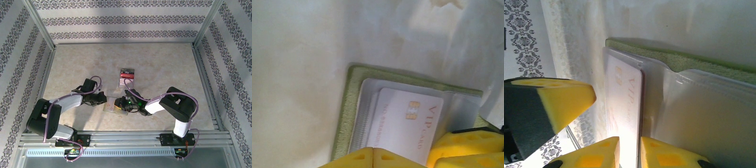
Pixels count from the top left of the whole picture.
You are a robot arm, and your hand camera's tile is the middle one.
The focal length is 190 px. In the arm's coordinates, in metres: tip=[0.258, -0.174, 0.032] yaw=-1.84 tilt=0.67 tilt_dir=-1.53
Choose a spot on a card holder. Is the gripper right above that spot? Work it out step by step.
Card holder: at (347, 104)
Going straight down, the gripper lands at: (354, 142)
Offset right in the image ≈ -0.002 m
Offset up in the image ≈ 0.023 m
Image right, in the arm's axes = (cos(yaw), sin(yaw)) = (cos(-1.84), sin(-1.84)) = (-0.266, -0.964)
Image up, in the arm's axes = (-sin(yaw), cos(yaw)) = (0.964, -0.266)
Move = offset right * image right + offset up * image up = -0.002 * (-0.266, -0.964) + 0.023 * (0.964, -0.266) = (0.023, -0.004) m
New position = tip + move = (0.258, -0.174) + (0.023, -0.004) = (0.281, -0.178) m
Distance to move = sqrt(0.023^2 + (-0.004)^2) = 0.023 m
Lined up (within 0.02 m)? 0.023 >= 0.02, so no
